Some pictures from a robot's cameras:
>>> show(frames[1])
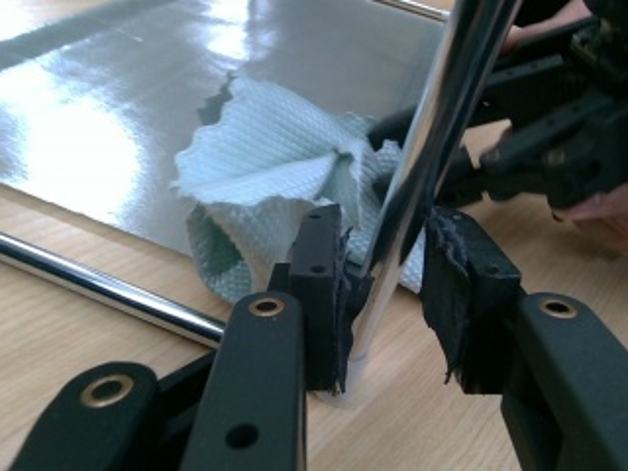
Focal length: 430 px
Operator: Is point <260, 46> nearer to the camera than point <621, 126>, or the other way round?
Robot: point <621, 126>
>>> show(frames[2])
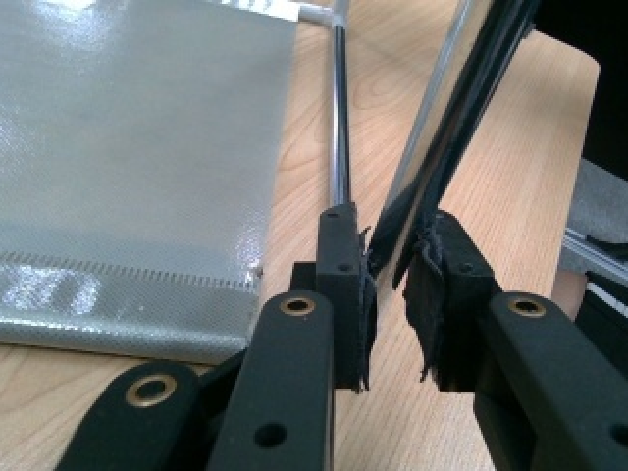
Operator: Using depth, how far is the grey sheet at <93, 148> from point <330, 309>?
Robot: 149 mm
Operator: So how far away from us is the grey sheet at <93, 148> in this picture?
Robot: 180 mm
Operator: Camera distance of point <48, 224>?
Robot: 152 mm
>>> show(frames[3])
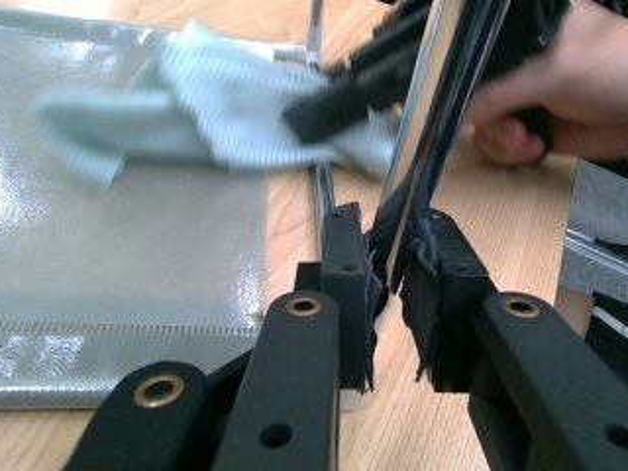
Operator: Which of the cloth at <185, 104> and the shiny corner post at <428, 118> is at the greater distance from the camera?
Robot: the cloth
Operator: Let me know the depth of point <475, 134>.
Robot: 243 mm
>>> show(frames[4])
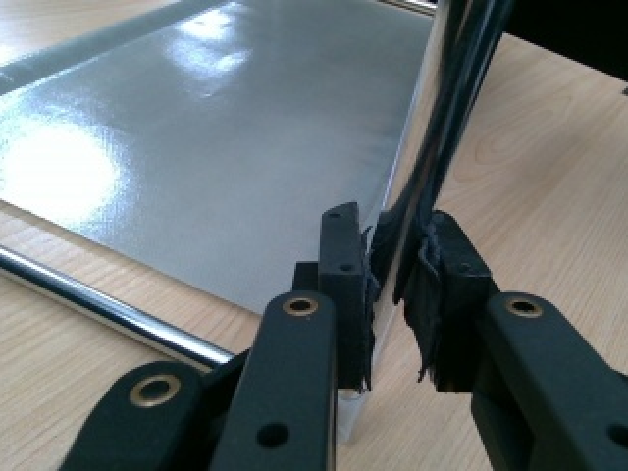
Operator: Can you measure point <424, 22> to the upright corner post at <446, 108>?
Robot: 458 mm
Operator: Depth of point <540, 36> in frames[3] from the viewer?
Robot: 172 mm
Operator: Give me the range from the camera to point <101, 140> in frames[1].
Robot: 232 mm
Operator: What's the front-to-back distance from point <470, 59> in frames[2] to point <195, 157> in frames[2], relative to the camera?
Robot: 119 mm
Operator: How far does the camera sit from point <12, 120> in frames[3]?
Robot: 229 mm
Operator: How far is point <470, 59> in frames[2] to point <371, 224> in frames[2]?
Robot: 116 mm
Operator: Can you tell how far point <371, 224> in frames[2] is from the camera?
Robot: 182 mm
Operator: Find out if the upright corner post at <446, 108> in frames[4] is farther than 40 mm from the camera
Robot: yes
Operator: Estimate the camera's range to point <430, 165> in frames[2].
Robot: 81 mm
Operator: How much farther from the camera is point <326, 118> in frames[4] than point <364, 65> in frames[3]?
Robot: 73 mm
